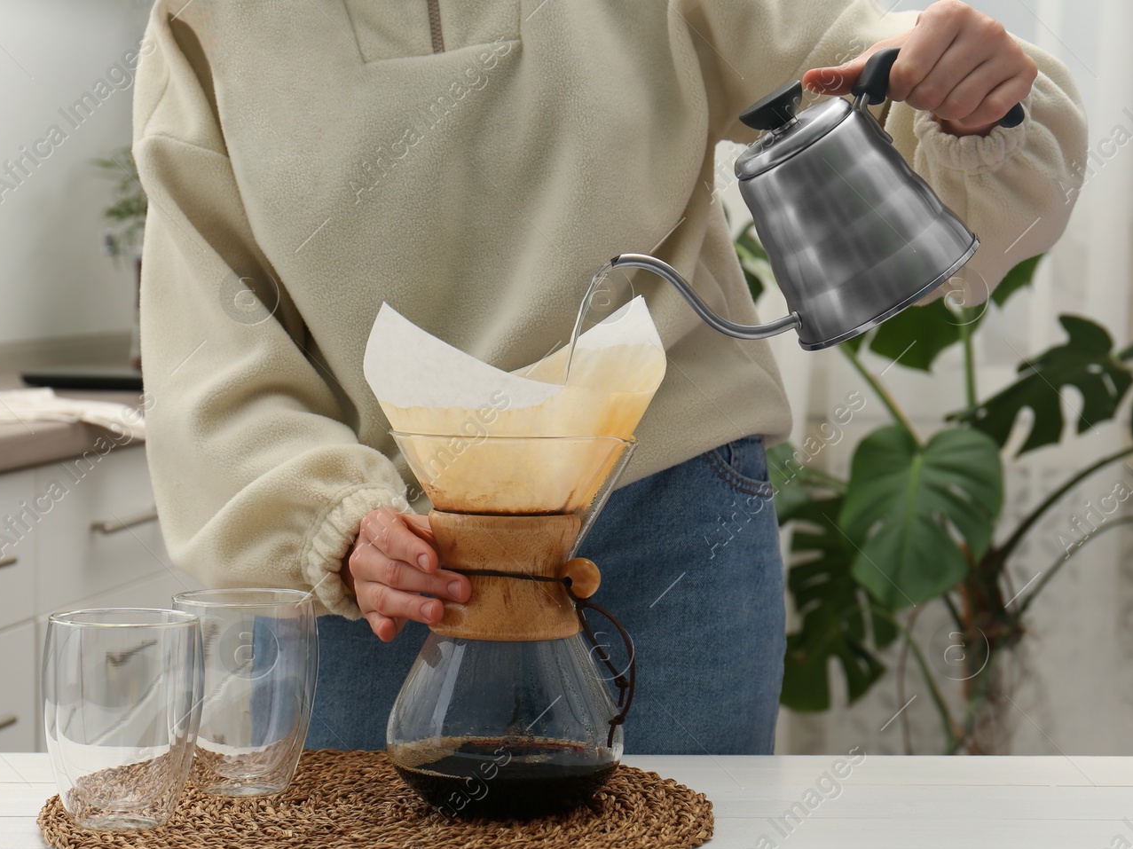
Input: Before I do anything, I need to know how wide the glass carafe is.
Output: 11.0 cm
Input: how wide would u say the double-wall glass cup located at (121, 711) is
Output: 8.5 cm
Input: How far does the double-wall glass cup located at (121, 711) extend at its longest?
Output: 12.1 cm
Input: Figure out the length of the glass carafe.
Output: 21.6 cm
